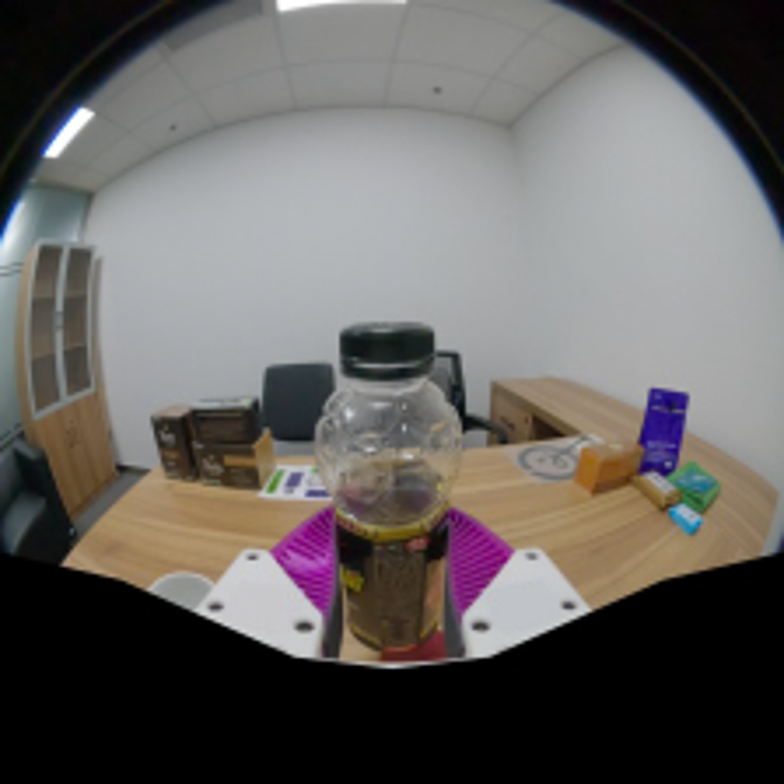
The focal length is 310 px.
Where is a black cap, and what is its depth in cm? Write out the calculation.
Position in the image: (372, 348)
Edges: (386, 323), (386, 379)
Span in the image = 379 − 323 = 56 px
Physical span ≈ 1.7 cm
Depth = focal length × physical span / span in the image = 310 × 1.7 / 56 = 9.4 cm
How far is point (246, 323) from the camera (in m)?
1.592
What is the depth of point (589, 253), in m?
1.142
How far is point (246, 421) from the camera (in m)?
0.510
